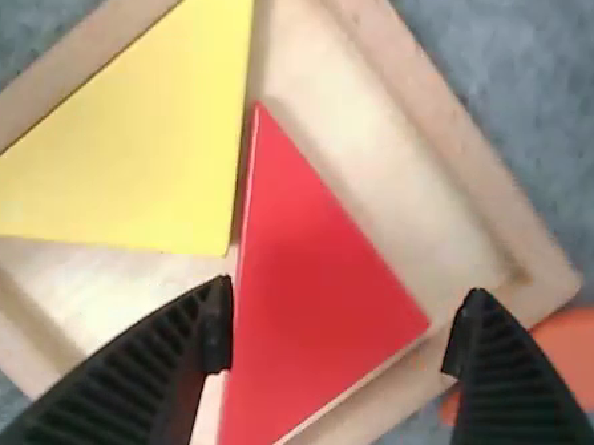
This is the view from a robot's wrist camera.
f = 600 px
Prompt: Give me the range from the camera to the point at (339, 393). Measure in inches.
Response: The camera is 6.4in from the point at (339, 393).

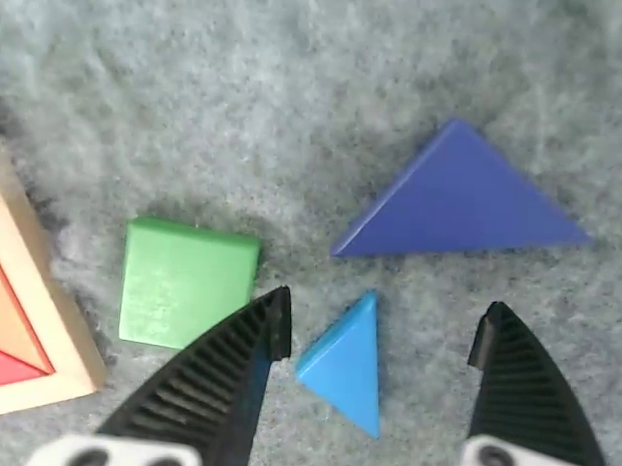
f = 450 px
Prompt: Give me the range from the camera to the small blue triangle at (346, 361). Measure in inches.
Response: The camera is 5.3in from the small blue triangle at (346, 361).

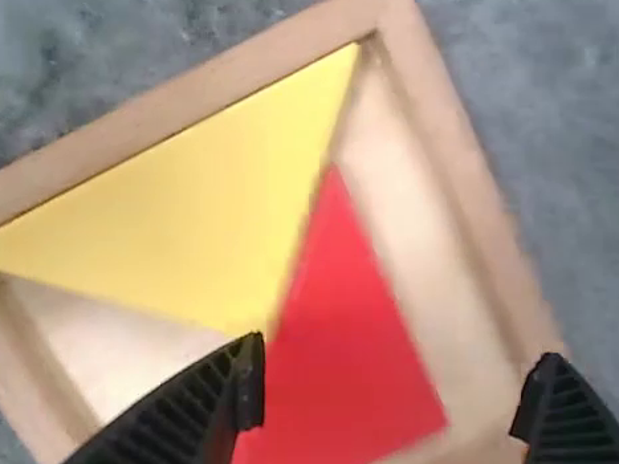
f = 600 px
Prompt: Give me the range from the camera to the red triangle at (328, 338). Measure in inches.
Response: The camera is 5.9in from the red triangle at (328, 338).

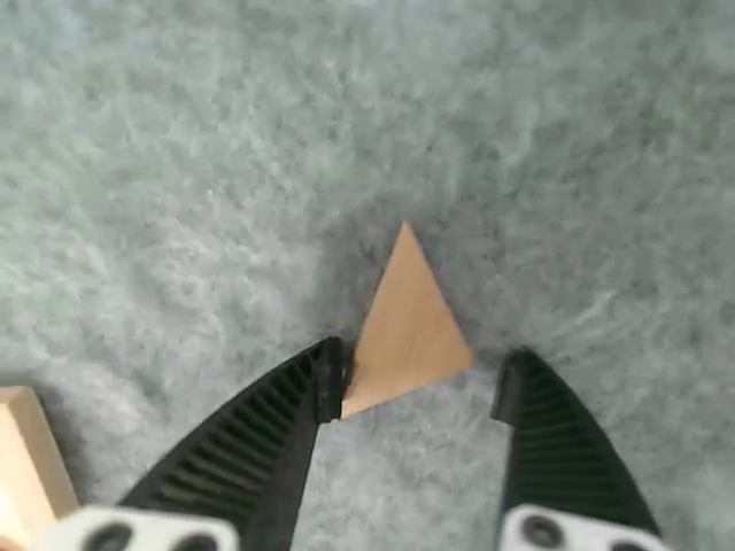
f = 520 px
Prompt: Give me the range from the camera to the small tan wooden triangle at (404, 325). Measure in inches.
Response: The camera is 4.6in from the small tan wooden triangle at (404, 325).

